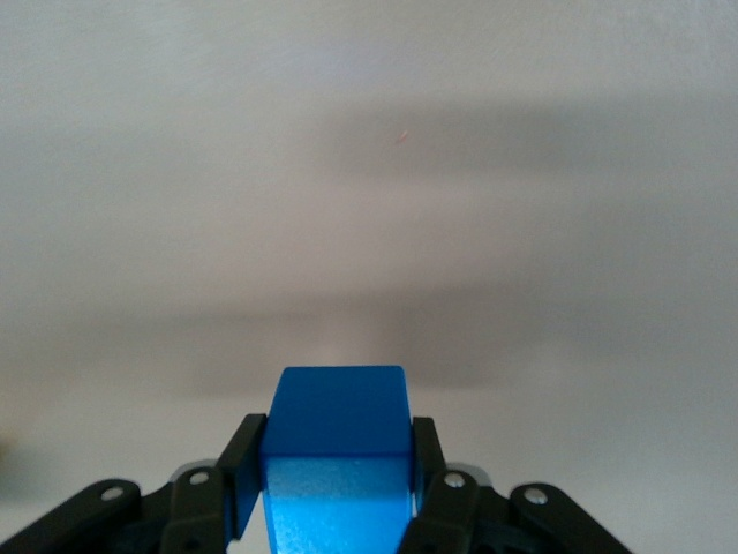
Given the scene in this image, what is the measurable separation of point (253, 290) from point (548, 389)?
191 millimetres

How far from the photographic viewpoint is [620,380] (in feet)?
0.913

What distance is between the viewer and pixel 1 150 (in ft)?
0.710

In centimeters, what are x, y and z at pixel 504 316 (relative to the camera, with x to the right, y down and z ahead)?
(7.7, 2.2, 25.8)

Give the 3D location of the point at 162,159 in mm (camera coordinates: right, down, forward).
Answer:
(-104, -59, 220)

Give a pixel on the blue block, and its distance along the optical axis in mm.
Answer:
(337, 439), 141 mm

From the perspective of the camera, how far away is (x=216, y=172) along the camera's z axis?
0.223 metres

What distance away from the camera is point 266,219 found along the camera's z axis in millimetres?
233

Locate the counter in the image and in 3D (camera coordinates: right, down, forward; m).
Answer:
(369, 173), at (-0.001, -0.053, 0.224)

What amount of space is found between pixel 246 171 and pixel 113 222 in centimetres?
7.7

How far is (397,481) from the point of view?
0.136 m

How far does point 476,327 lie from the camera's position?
0.854 ft

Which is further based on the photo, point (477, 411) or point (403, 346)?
point (477, 411)

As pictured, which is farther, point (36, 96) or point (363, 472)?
point (36, 96)

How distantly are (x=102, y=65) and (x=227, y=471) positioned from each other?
190mm

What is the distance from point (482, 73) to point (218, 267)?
0.545 ft

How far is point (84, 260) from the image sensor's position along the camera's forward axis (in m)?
0.240

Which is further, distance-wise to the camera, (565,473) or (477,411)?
(565,473)

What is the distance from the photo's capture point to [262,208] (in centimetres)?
23.0
